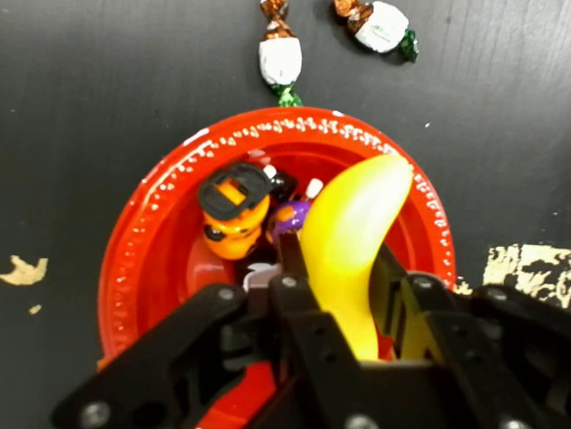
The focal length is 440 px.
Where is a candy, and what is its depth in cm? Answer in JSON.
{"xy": [279, 45], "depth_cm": 21.5}
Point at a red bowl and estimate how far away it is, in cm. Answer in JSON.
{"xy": [310, 140], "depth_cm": 18.9}
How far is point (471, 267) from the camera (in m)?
0.287
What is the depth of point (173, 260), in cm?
21.3
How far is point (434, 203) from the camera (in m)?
0.213
